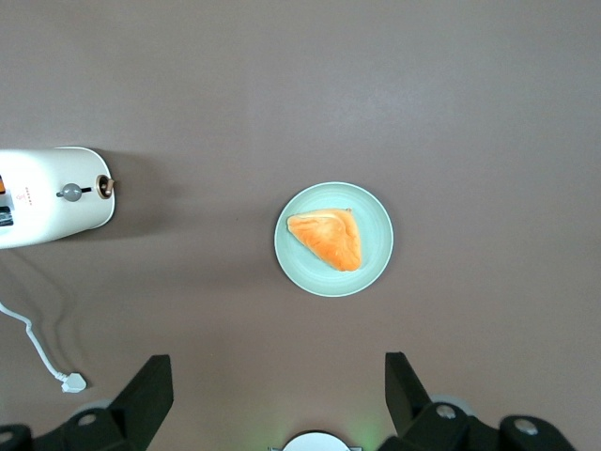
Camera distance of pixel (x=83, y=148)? 58.7 centimetres.
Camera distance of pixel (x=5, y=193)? 46.3 centimetres.
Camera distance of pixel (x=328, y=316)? 66.0 centimetres.
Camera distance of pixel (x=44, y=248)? 64.0 centimetres.
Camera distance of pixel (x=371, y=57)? 57.1 centimetres.
